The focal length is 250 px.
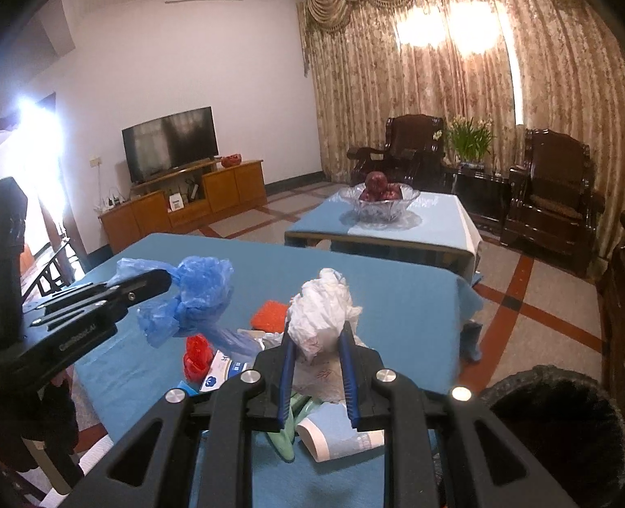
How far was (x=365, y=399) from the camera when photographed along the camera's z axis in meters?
0.068

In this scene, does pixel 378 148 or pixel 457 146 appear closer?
pixel 457 146

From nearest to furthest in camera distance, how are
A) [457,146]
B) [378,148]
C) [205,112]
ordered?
[457,146] → [205,112] → [378,148]

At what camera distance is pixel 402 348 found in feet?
1.081

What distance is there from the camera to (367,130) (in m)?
3.119

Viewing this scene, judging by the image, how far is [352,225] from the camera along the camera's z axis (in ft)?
2.522

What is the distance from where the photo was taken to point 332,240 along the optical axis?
29.05 inches

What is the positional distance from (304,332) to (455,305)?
392mm

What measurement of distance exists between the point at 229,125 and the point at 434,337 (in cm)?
342.0

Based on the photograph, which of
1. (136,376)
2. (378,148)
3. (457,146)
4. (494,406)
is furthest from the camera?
(378,148)

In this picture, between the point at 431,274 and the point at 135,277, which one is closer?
the point at 135,277

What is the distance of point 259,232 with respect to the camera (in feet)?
7.498

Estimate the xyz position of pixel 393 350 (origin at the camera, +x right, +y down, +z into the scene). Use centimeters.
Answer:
(11.7, 13.9, 32.8)

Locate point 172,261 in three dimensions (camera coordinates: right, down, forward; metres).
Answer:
(-0.442, 0.019, 0.706)

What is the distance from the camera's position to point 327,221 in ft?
2.700

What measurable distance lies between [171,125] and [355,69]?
2.530m

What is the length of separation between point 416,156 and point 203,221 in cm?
238.6

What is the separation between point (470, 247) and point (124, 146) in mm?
3112

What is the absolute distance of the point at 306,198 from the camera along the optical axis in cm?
321.1

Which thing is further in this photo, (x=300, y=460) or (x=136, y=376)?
(x=136, y=376)

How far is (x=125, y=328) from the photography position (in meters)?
0.426

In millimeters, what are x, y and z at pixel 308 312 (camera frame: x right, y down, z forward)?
(-2, 27, 115)

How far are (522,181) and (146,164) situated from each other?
3.594m
